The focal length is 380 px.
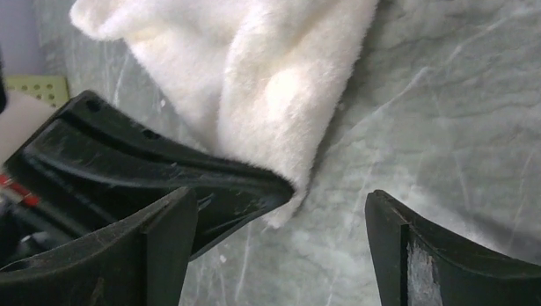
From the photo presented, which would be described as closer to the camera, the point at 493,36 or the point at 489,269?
the point at 489,269

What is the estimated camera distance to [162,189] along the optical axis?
7.57 inches

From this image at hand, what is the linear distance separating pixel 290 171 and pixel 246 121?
0.033 m

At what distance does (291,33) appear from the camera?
0.478 feet

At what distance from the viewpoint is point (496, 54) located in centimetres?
12.2

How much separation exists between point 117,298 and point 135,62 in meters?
0.323

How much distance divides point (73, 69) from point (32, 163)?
0.428m

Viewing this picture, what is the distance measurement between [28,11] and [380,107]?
2.575ft

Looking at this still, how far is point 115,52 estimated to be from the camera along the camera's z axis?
41.0 cm

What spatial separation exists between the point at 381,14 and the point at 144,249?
12.5cm

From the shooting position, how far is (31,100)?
20.9 centimetres

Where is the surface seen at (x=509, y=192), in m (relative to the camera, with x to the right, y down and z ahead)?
(0.082, 0.013, 0.126)

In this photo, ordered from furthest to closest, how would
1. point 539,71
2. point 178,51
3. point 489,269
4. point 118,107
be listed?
point 118,107 > point 178,51 > point 539,71 > point 489,269

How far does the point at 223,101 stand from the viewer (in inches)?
7.43

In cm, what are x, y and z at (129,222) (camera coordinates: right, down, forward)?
(-3.9, 1.9, 10.8)

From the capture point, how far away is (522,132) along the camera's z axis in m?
0.119

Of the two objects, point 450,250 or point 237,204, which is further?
point 237,204

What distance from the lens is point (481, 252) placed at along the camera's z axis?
7.8 centimetres

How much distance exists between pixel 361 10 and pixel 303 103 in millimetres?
45

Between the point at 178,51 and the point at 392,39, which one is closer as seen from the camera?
the point at 392,39

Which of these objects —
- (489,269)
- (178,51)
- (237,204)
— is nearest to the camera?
(489,269)

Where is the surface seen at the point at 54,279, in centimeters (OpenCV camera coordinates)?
(-3.5, 2.1, 6.5)

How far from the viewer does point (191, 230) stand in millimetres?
141
